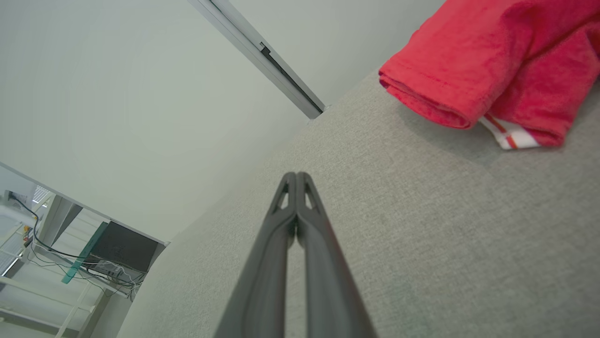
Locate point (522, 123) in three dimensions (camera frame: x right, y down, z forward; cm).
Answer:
(14.0, -2.8, 13.8)

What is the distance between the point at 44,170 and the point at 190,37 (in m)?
0.819

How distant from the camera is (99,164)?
83.0 cm

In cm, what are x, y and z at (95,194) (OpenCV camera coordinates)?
(-83.6, 10.7, 92.3)

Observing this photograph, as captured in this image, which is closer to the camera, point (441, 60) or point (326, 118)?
point (441, 60)

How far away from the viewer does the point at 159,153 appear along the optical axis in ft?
2.650

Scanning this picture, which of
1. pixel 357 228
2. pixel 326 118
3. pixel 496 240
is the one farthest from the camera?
pixel 326 118

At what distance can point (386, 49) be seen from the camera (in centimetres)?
61.6

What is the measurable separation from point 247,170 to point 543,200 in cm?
81.4

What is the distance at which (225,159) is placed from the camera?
2.732 ft

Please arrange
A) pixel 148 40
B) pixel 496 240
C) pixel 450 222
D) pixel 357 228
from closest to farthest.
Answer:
pixel 496 240 → pixel 450 222 → pixel 357 228 → pixel 148 40

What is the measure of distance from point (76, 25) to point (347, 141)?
0.775 metres

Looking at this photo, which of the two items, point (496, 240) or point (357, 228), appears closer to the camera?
point (496, 240)

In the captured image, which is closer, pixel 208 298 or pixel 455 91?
pixel 455 91

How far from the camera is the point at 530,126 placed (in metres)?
0.134

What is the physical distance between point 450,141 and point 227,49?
0.612m

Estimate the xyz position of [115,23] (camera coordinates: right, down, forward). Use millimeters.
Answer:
(-470, -373, 565)

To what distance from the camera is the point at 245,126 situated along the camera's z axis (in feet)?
2.474

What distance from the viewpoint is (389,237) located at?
0.575 feet

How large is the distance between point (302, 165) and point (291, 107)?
42.6 cm

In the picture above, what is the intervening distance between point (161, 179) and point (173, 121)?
268 millimetres

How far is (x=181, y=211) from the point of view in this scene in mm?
990

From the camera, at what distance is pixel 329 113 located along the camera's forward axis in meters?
0.401
